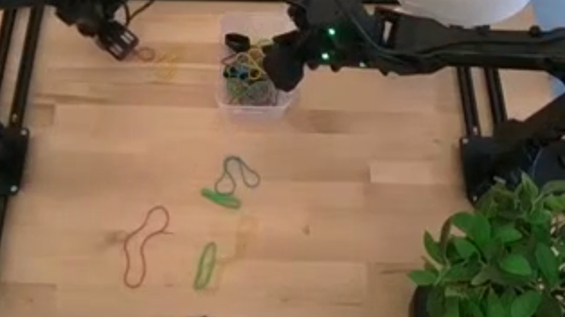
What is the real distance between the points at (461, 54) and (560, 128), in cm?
21.2
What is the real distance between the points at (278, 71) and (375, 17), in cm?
15.7
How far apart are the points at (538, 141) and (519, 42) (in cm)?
23.6
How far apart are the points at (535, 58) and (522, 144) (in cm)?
25.0
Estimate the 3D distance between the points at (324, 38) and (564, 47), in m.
0.305
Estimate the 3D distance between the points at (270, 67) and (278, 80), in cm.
2.2
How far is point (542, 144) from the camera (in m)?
0.863
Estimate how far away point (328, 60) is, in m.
0.850
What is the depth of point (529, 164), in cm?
90.2
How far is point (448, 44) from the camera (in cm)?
73.7
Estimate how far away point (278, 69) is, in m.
0.835
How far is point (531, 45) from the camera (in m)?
0.689
